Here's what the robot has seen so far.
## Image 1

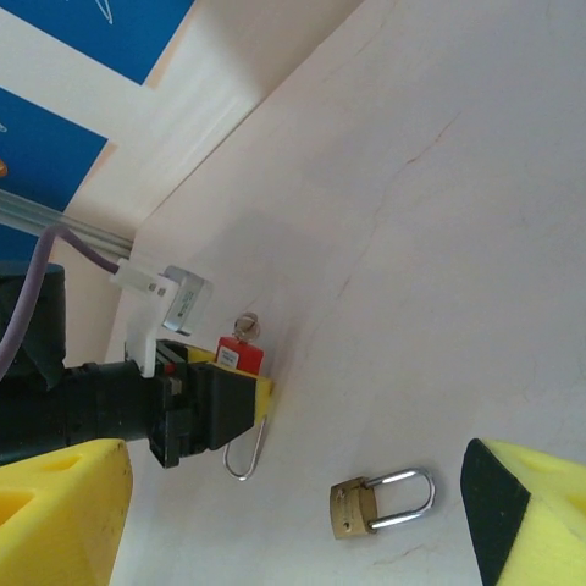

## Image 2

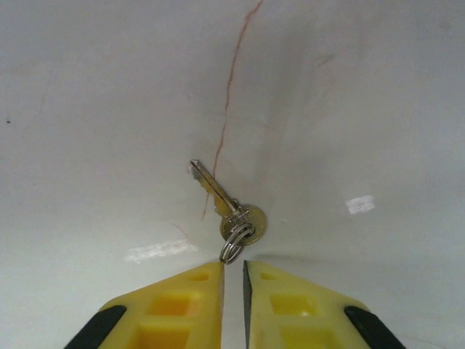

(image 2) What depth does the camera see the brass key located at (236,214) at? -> 9.6cm
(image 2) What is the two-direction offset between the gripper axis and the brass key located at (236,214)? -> Right 0.0cm; up 1.7cm
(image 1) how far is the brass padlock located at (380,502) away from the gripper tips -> 19.9cm
